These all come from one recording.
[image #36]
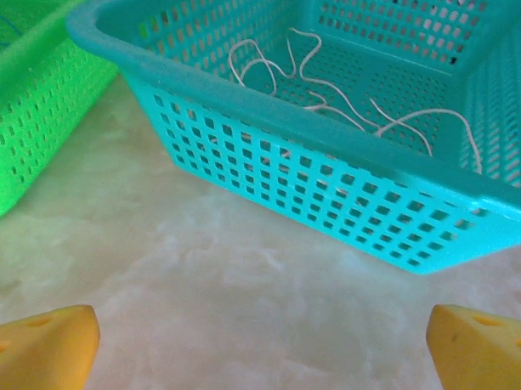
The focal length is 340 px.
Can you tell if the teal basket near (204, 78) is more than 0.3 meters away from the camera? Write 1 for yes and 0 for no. 0
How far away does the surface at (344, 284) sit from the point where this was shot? The camera is 0.199 meters from the surface at (344, 284).
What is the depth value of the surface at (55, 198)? About 0.218 meters from the camera.
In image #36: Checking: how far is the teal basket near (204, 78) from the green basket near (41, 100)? Roughly 0.117 meters in a straight line.
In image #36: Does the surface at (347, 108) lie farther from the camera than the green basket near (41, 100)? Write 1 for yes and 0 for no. 1
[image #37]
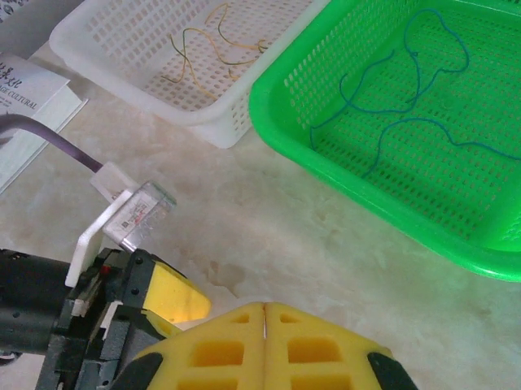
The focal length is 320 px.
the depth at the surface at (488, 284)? I'd estimate 0.263 meters.
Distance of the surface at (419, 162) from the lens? Estimated at 0.316 meters.
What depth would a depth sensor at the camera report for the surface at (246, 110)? Looks like 0.324 meters.
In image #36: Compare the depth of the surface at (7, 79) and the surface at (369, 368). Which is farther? That's the surface at (369, 368).
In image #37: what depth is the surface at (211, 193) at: Somewhere near 0.351 meters.
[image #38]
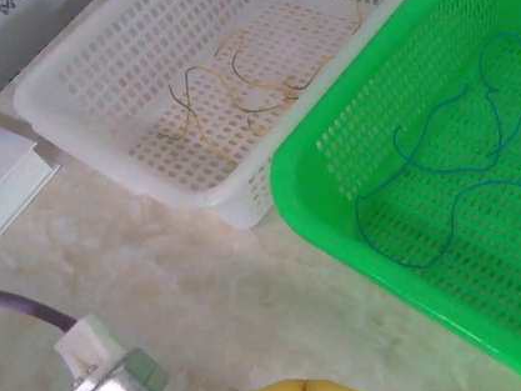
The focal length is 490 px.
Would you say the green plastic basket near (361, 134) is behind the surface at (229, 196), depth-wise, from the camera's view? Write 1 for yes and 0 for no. 1
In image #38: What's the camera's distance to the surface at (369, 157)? Roughly 0.388 meters.
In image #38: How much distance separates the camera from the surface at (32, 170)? About 0.513 meters from the camera.
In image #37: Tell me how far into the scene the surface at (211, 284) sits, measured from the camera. Close to 0.306 meters.
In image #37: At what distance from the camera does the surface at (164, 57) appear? 0.449 meters from the camera.
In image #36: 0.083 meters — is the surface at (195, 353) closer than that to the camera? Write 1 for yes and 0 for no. 0
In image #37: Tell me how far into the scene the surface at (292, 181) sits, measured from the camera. 0.339 meters.
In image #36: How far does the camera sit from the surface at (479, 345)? Estimated at 0.074 meters.
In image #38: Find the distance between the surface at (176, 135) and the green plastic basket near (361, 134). I'd say 0.206 meters.
